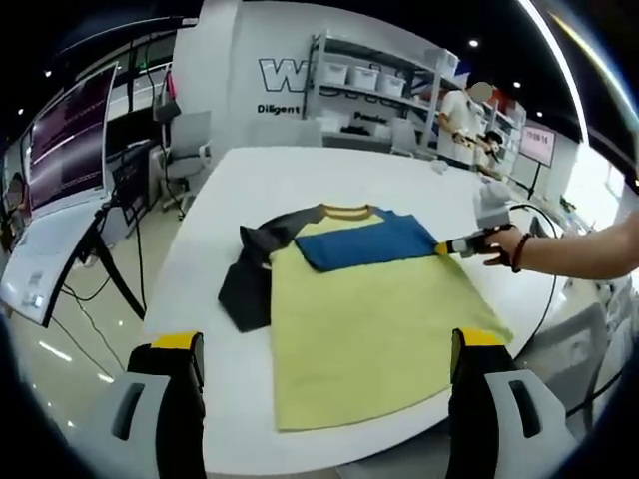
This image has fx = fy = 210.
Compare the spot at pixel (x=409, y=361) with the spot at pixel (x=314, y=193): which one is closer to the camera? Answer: The spot at pixel (x=409, y=361).
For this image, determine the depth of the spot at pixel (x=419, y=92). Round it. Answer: Around 241 cm.
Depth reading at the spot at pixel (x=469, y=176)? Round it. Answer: Around 124 cm.
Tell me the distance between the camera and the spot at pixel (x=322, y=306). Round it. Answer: Around 27 cm.
